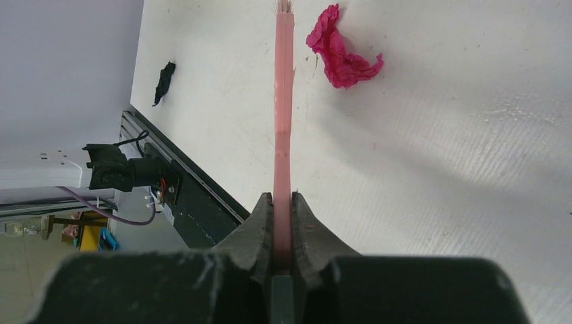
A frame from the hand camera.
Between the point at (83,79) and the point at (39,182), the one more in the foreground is the point at (39,182).
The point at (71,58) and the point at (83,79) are 58 mm apart.
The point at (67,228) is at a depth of 2968 mm.
